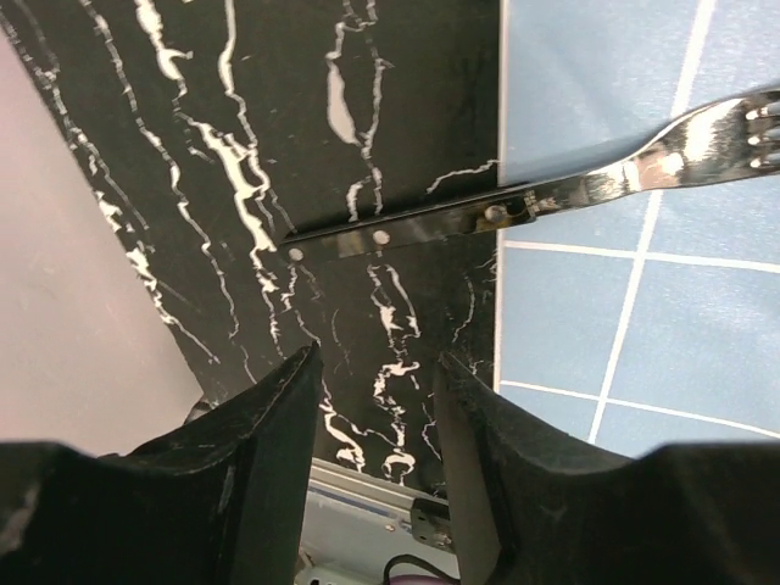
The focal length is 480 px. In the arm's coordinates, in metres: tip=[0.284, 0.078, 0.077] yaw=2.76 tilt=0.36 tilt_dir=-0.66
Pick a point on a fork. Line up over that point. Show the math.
Fork: at (724, 140)
Where the gripper would land: (429, 243)
Gap right in the picture ≈ 0.080 m
Gap up in the picture ≈ 0.058 m
Picture right, in the arm's axes = (cos(yaw), sin(yaw)) = (cos(2.76), sin(2.76)) = (-0.928, 0.372)
Picture up, in the arm's axes = (-sin(yaw), cos(yaw)) = (-0.372, -0.928)
Move = gap right * picture right + gap up * picture up = 0.080 * (-0.928, 0.372) + 0.058 * (-0.372, -0.928) = (-0.096, -0.024) m
New position = tip + move = (0.284, 0.078) + (-0.096, -0.024) = (0.188, 0.054) m
Length of the move = sqrt((-0.096)^2 + (-0.024)^2) = 0.099 m
Already lined up (within 0.02 m)? 0.099 >= 0.02, so no
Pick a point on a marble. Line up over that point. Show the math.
Marble: at (228, 124)
Where the gripper would land: (429, 243)
Gap right in the picture ≈ -0.084 m
Gap up in the picture ≈ 0.036 m
Picture right, in the arm's axes = (cos(yaw), sin(yaw)) = (cos(2.76), sin(2.76)) = (-0.928, 0.372)
Picture up, in the arm's axes = (-sin(yaw), cos(yaw)) = (-0.372, -0.928)
Move = gap right * picture right + gap up * picture up = -0.084 * (-0.928, 0.372) + 0.036 * (-0.372, -0.928) = (0.065, -0.065) m
New position = tip + move = (0.284, 0.078) + (0.065, -0.065) = (0.349, 0.013) m
Length of the move = sqrt(0.065^2 + (-0.065)^2) = 0.092 m
Already lined up (within 0.02 m)? 0.092 >= 0.02, so no
